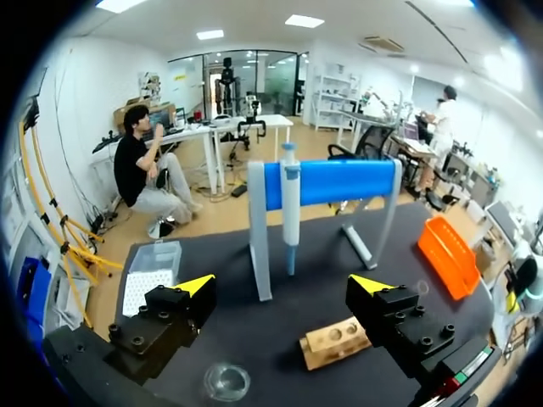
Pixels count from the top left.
What depth would a depth sensor at the camera report for point <215, 269>? (Unit: m) Number only.

0.40

What depth would a depth sensor at the camera report for point <249, 348>? (Unit: m) Number only.

0.27

What depth would a depth sensor at the camera report for point <194, 179>? (Unit: m) Number only.

2.15

What depth would a depth sensor at the camera report for point <140, 219>? (Unit: m) Number only.

1.54

What depth would a depth sensor at the camera report for point <316, 68>? (Unit: m) Number only.

3.36

What depth would a depth sensor at the camera report for point <201, 214>? (Unit: m) Number only.

1.66

Please verify whether the lens is less than 3 m from point <320, 125>.

No

